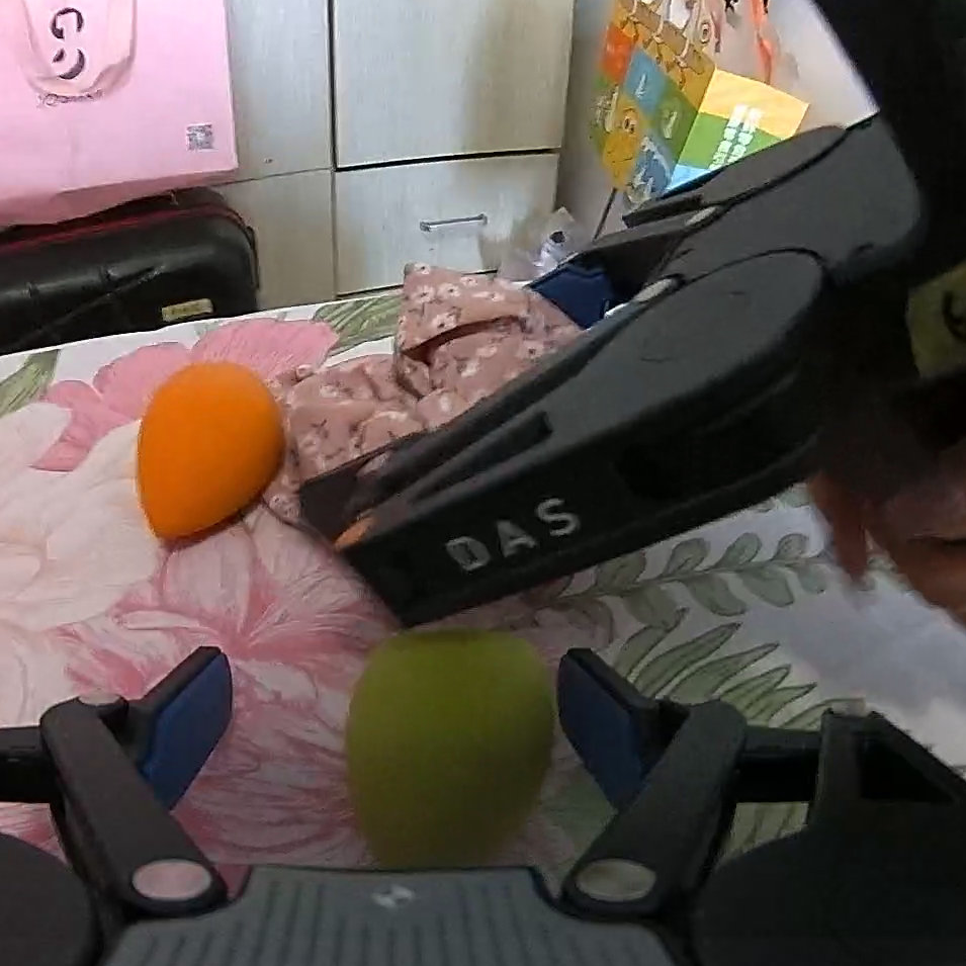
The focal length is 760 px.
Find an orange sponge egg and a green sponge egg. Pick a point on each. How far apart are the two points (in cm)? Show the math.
Orange sponge egg: pixel (206, 446), depth ≈ 19.3 cm
Green sponge egg: pixel (447, 739), depth ≈ 12.8 cm
Gap across the image ≈ 8.0 cm
Depth gap = 19.3 − 12.8 = 6.5 cm
Total distance = √(gap across the image² + depth gap²) = √(8.0² + 6.5²) = 10.3 cm
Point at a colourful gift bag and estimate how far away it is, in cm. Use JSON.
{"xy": [695, 115], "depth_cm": 56.4}
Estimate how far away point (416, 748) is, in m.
0.128
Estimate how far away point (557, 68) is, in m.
0.914
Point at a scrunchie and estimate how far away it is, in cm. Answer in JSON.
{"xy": [381, 378], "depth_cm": 19.1}
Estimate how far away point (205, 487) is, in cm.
19.4
